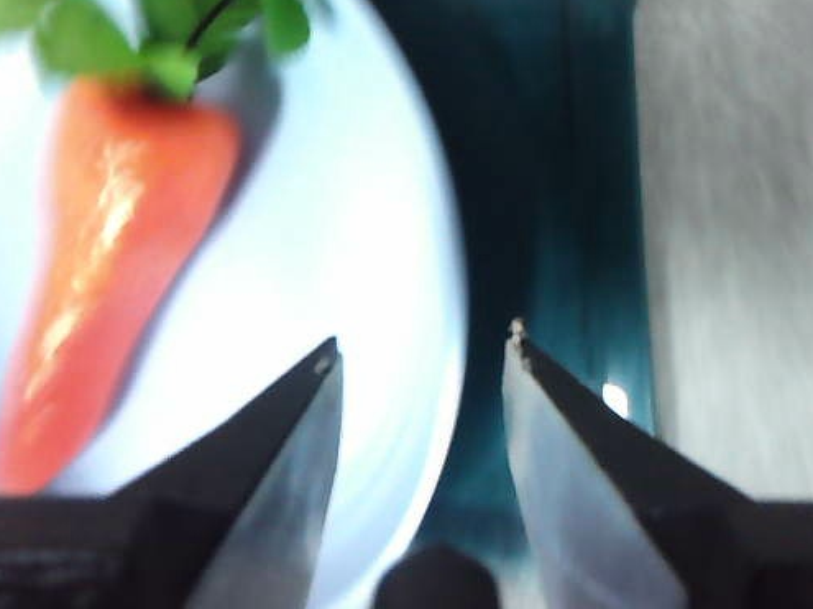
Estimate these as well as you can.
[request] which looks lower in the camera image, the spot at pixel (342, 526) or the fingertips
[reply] The spot at pixel (342, 526)
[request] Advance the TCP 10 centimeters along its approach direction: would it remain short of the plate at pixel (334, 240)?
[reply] No
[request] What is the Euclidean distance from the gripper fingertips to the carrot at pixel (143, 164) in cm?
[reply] Around 8.7 centimeters
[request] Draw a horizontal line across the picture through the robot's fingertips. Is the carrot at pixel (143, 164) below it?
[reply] No
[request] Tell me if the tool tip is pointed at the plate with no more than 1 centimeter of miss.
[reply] No
